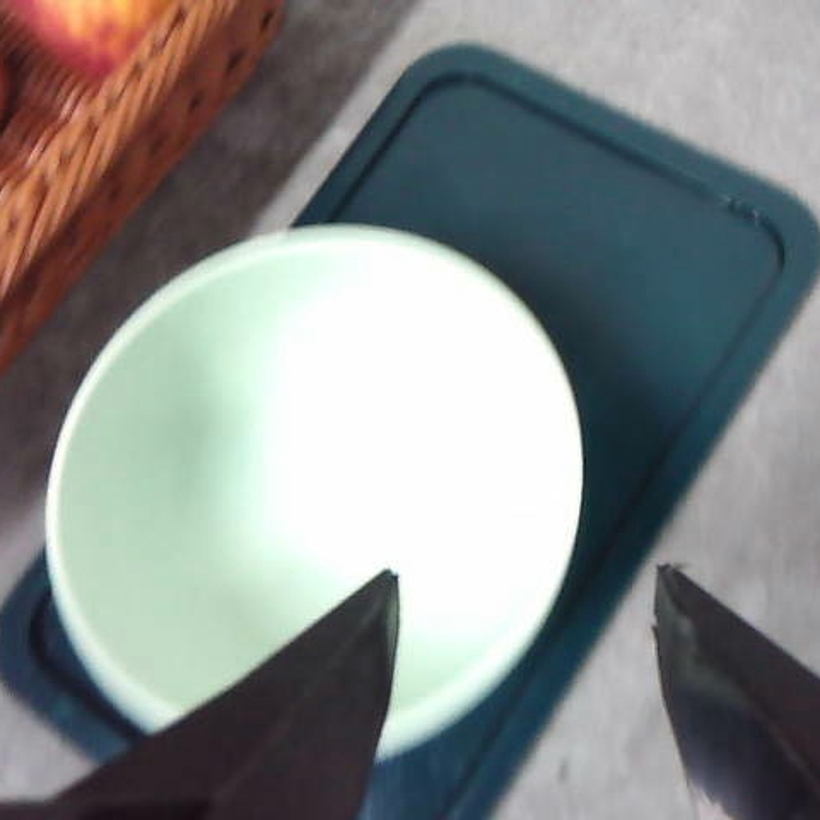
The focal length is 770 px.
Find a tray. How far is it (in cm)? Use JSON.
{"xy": [663, 265], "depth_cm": 25.4}
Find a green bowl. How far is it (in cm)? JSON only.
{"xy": [335, 405], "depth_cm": 23.1}
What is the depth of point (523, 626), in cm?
17.2
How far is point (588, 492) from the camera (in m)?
0.238
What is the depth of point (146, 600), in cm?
19.6
